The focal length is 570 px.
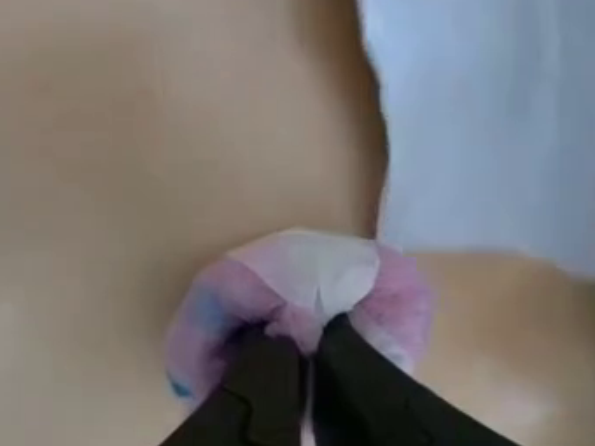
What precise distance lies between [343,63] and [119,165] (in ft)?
0.142

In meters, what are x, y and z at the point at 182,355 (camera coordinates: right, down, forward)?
(-0.021, 0.024, 0.099)

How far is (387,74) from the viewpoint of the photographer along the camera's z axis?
0.342ft

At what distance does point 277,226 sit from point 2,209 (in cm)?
4.8

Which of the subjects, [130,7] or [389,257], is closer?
[130,7]

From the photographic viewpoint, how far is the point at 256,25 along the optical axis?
96mm

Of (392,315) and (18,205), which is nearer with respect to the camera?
(18,205)

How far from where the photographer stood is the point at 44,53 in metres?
0.085

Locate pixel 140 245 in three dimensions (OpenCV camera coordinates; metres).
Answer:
(-0.028, 0.004, 0.098)

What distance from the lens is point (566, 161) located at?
123mm

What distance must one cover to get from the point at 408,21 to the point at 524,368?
0.086 m

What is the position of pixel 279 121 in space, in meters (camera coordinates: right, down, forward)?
(-0.003, -0.018, 0.101)

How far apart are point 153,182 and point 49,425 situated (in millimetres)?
49

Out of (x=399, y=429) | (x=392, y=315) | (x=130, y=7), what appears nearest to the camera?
(x=399, y=429)

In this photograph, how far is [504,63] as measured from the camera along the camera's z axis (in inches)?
4.43

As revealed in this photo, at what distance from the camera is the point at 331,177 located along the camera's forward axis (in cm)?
10.8

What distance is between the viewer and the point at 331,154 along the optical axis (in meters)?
0.107

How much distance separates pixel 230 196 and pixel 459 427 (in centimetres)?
5.6

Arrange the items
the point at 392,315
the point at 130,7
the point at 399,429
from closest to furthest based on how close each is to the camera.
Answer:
the point at 399,429
the point at 130,7
the point at 392,315

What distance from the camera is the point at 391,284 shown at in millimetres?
110

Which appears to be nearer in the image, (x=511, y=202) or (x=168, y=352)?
(x=168, y=352)

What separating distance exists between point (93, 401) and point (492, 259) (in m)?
0.088

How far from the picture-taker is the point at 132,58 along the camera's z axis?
90mm
